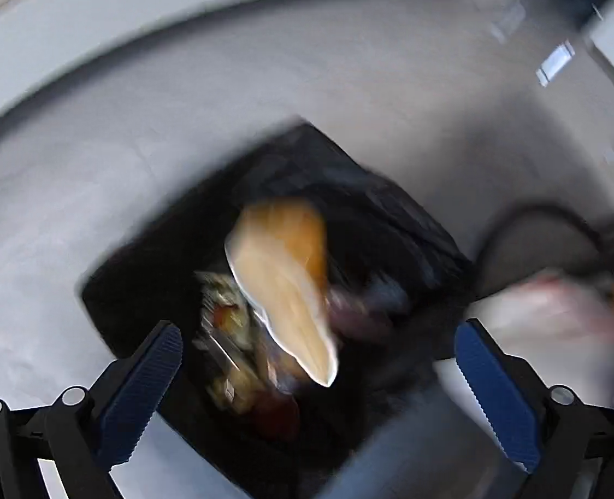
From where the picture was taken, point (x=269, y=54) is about 71.8 centimetres away.
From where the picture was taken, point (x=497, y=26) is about 106.4 centimetres away.
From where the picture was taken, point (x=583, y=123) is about 97.9 centimetres away.
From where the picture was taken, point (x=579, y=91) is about 108.3 centimetres away.
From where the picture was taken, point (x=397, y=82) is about 76.8 centimetres away.
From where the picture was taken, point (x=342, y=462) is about 28.3 centimetres away.
